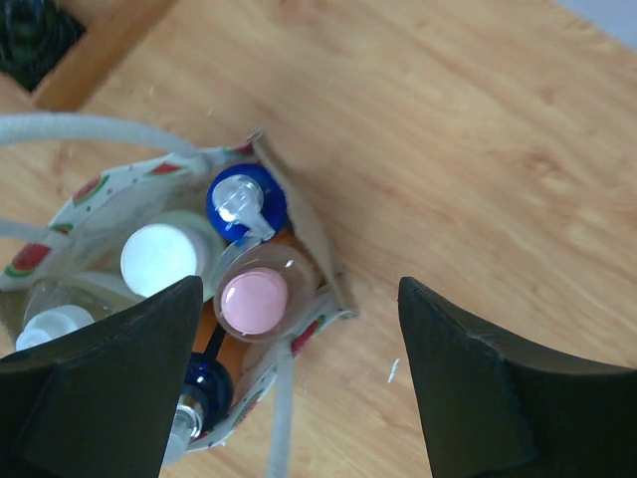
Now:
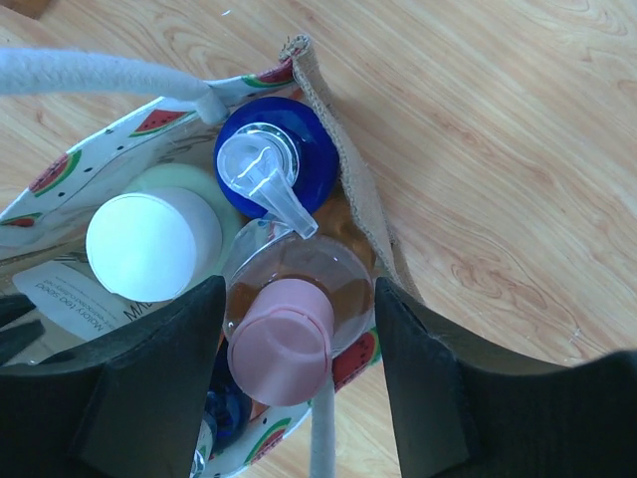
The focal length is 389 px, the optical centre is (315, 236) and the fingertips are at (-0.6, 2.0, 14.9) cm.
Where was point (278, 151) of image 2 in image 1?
[249, 191]
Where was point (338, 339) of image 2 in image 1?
[289, 310]
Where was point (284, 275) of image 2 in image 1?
[255, 266]
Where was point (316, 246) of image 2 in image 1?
[275, 248]
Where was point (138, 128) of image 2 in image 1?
[150, 171]
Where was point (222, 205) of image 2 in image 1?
[211, 236]
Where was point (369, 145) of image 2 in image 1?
[319, 202]
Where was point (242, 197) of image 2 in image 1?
[226, 223]
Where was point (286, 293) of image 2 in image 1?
[256, 270]
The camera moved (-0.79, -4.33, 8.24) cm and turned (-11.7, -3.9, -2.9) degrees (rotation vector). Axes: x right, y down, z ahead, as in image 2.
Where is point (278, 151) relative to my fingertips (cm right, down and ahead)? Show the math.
Same point in image 1: (249, 191)
Lens distortion: small
With the camera's turn undone = (249, 191) rotated by (11.7, 3.9, 2.9) degrees = (278, 105)
Shift in y = 105 - 151 = -46 px
Pixels from centre = 105 - 236 = -131 px
Depth = (focal length × move down - pixels from centre × move ahead) / shift = (389 × (-4.33) - (-131) × 8.24) / (-46) = (-1684.37 - (-1079.44)) / (-46) = -604.93 / (-46) = 13.2 cm
Right of the camera = (x - centre x) × depth / focal length = (278 - 315) × 13.2 / 389 = -1.3 cm
Down from the camera = (y - centre y) × depth / focal length = (151 - 236) × 13.2 / 389 = -2.9 cm
From the fingertips = (right, down, depth) - fingertips = (-1.3, -2.9, 13.2) - (-0.6, 2.0, 14.9) = (-0.7, -4.9, -1.7) cm
Between the fingers? no
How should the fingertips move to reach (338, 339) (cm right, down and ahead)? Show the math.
Same point in image 1: (289, 310)
Lens distortion: small
With the camera's turn undone = (289, 310) rotated by (11.7, 3.9, 2.9) degrees = (314, 229)
Shift in y = 229 - 339 = -110 px
Pixels from centre = 229 - 236 = -7 px
Depth = (focal length × move down - pixels from centre × move ahead) / shift = (389 × (-4.33) - (-7) × 8.24) / (-110) = (-1684.37 - (-57.68)) / (-110) = -1626.69 / (-110) = 14.8 cm
Right of the camera = (x - centre x) × depth / focal length = (338 - 315) × 14.8 / 389 = 0.9 cm
Down from the camera = (y - centre y) × depth / focal length = (339 - 236) × 14.8 / 389 = 3.9 cm
From the fingertips = (right, down, depth) - fingertips = (0.9, 3.9, 14.8) - (-0.6, 2.0, 14.9) = (1.5, 1.9, -0.1) cm
Between the fingers? maybe
